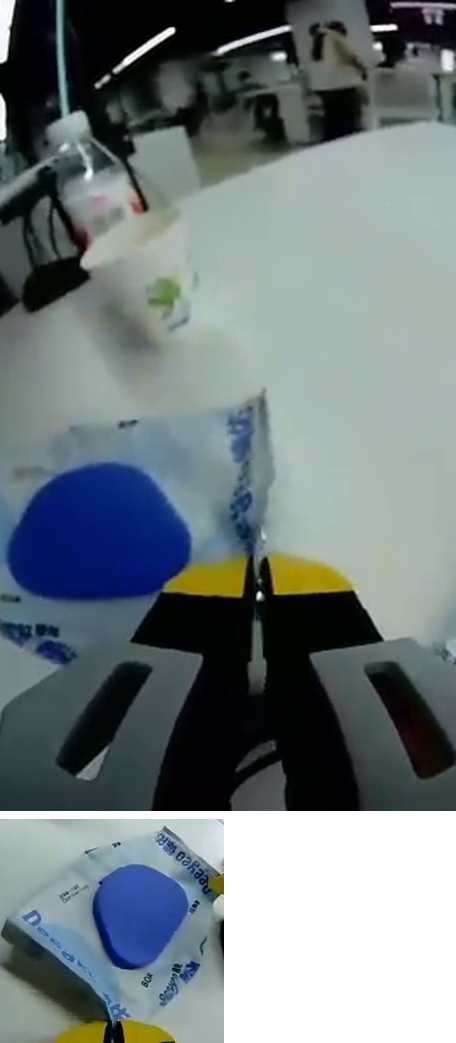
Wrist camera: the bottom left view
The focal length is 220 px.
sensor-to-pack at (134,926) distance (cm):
16.2
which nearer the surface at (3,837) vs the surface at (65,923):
surface at (65,923)
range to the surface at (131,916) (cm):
16.4
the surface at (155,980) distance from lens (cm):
15.9
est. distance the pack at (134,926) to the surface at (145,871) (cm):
6.1
